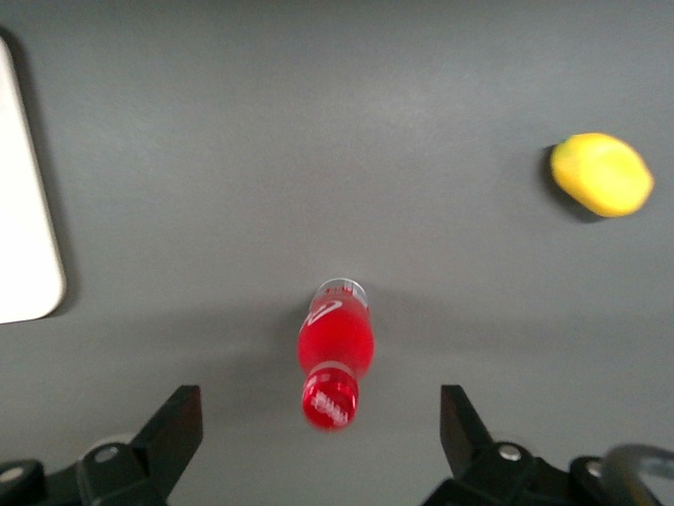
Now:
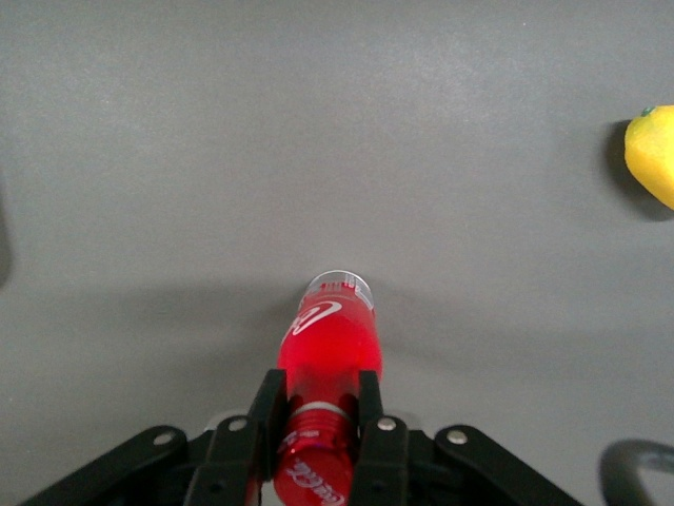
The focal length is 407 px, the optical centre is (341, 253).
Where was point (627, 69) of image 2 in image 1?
[550, 105]
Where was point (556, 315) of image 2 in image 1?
[513, 304]
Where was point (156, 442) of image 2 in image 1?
on the gripper
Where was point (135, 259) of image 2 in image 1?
[173, 279]
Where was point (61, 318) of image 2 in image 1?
[117, 329]
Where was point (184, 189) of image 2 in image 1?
[209, 221]
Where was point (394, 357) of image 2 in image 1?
[383, 346]
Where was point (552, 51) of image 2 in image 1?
[490, 95]
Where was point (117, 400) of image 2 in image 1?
[163, 392]
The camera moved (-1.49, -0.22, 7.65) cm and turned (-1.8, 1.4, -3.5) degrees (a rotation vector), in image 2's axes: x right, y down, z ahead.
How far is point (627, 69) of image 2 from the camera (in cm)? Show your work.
Same point in image 1: (550, 105)
Lens distortion: small
Without the rotation = (550, 105) rotated by (1.8, -1.4, 3.5) degrees = (549, 105)
Shift in x = 549 - 627 = -78 px
Pixels from centre = 549 - 341 = 208 px
Depth = (focal length · move right - pixels from centre · move ahead) / shift = (407 · (-1.49) - 208 · 7.65) / (-78) = (-606.43 - 1591.2) / (-78) = -2197.63 / (-78) = 28.2 cm
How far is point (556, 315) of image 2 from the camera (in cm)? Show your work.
Same point in image 1: (513, 304)
Lens distortion: small
Without the rotation = (513, 304) rotated by (1.8, -1.4, 3.5) degrees = (498, 301)
Shift in x = 498 - 556 = -58 px
Pixels from centre = 498 - 341 = 157 px
Depth = (focal length · move right - pixels from centre · move ahead) / shift = (407 · (-1.49) - 157 · 7.65) / (-58) = (-606.43 - 1201.05) / (-58) = -1807.48 / (-58) = 31.2 cm
